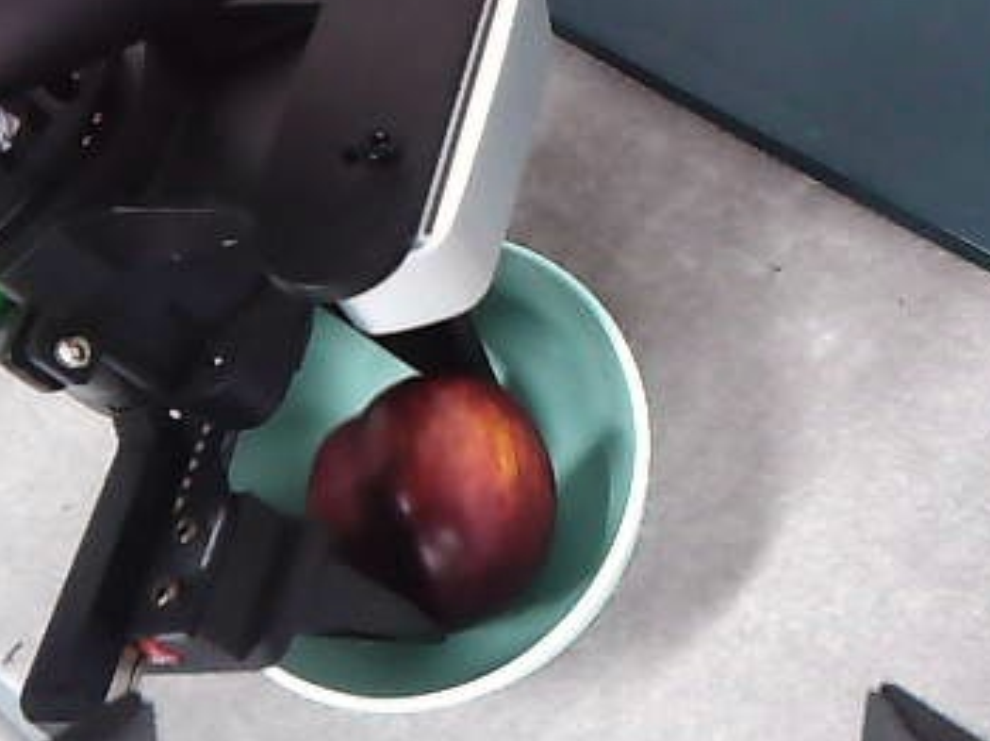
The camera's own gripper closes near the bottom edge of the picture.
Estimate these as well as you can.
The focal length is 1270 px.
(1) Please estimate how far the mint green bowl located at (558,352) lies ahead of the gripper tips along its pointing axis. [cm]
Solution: 20.3 cm
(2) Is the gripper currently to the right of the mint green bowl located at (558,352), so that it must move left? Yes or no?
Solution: No
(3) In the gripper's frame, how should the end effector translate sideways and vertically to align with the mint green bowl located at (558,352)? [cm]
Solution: Right 1.2 cm / down 2.7 cm
